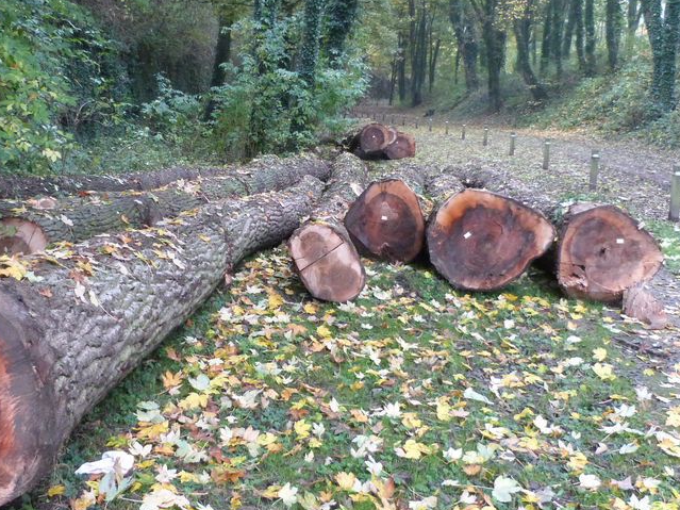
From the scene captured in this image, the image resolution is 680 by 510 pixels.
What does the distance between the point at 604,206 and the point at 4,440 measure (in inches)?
220

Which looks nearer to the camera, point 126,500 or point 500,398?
point 126,500

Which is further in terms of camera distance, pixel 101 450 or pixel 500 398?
pixel 500 398

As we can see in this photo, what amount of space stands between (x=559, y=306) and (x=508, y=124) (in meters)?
27.3

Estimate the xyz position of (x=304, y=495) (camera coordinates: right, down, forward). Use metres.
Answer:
(-0.19, 1.21, 2.97)

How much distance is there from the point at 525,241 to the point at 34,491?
4809mm

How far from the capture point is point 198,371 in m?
3.97

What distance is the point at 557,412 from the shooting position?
406cm

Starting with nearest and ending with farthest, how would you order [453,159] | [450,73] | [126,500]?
[126,500] → [453,159] → [450,73]

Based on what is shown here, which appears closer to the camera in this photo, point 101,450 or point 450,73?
point 101,450

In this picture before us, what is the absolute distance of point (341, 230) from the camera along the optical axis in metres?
5.40

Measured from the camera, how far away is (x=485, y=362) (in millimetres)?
4694

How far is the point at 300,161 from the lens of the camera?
10515 mm

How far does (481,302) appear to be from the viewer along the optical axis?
5.92 meters

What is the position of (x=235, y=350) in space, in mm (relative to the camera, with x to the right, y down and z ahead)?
(-806, 726, 4376)

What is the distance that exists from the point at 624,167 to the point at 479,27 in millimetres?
25310

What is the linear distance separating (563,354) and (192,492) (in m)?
3.31

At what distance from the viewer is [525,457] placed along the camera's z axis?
3.51 meters

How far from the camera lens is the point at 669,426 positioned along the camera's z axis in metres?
3.97

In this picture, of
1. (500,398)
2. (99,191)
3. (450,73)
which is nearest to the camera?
(500,398)

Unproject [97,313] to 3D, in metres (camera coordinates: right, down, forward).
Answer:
(-1.32, 0.32, 3.03)

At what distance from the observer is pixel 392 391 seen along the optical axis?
4090 mm

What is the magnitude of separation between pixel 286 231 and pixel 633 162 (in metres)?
12.6
